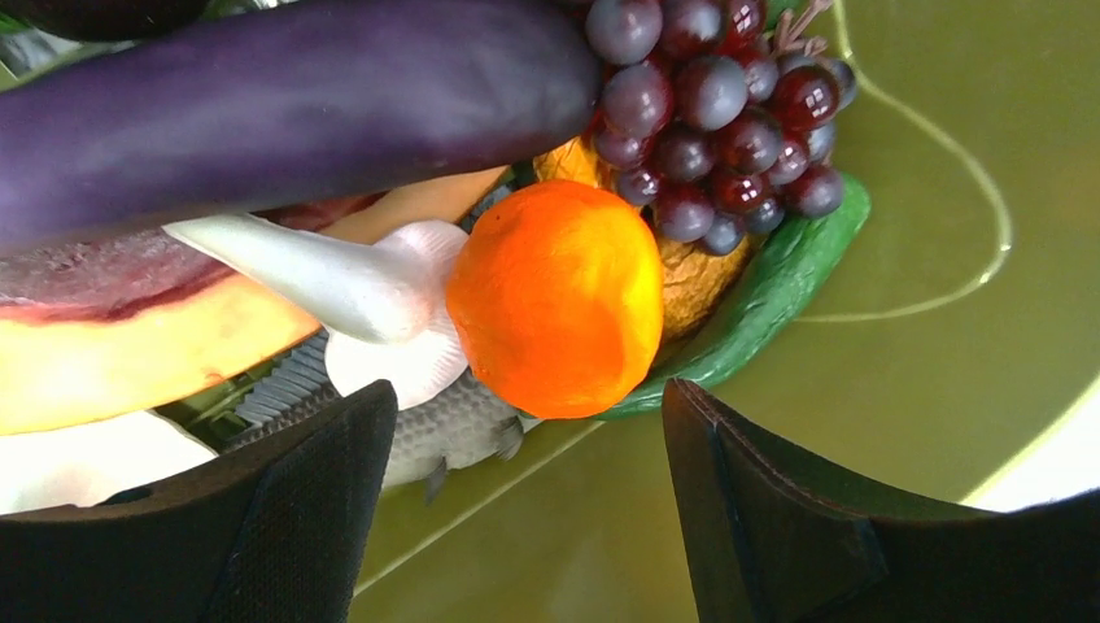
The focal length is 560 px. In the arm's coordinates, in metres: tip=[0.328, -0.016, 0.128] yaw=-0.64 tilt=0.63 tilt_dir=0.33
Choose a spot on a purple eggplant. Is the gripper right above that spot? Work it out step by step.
Purple eggplant: pixel (310, 100)
Where the gripper would land: (521, 380)
Gap right in the image ≈ -0.043 m
Gap up in the image ≈ 0.071 m
Image right, in the arm's axes = (cos(yaw), sin(yaw)) = (cos(-0.64), sin(-0.64)) = (0.802, -0.597)
Image up, in the arm's axes = (-sin(yaw), cos(yaw)) = (0.597, 0.802)
Move = gap right * image right + gap up * image up = -0.043 * (0.802, -0.597) + 0.071 * (0.597, 0.802) = (0.008, 0.083) m
Goal = tip + move = (0.328, -0.016) + (0.008, 0.083) = (0.336, 0.067) m
Length of the move = sqrt(0.008^2 + 0.083^2) = 0.083 m
Lined up (within 0.02 m)? 0.083 >= 0.02, so no
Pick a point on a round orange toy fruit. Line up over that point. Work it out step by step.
Round orange toy fruit: pixel (555, 284)
Where the gripper would land: (521, 380)
Gap right in the image ≈ 0.009 m
Gap up in the image ≈ 0.027 m
Image right, in the arm's axes = (cos(yaw), sin(yaw)) = (cos(-0.64), sin(-0.64)) = (0.802, -0.597)
Image up, in the arm's axes = (-sin(yaw), cos(yaw)) = (0.597, 0.802)
Move = gap right * image right + gap up * image up = 0.009 * (0.802, -0.597) + 0.027 * (0.597, 0.802) = (0.023, 0.016) m
Goal = tip + move = (0.328, -0.016) + (0.023, 0.016) = (0.351, 0.000) m
Length of the move = sqrt(0.023^2 + 0.016^2) = 0.028 m
Lined up to begin with (within 0.02 m)? 0.028 >= 0.02, so no
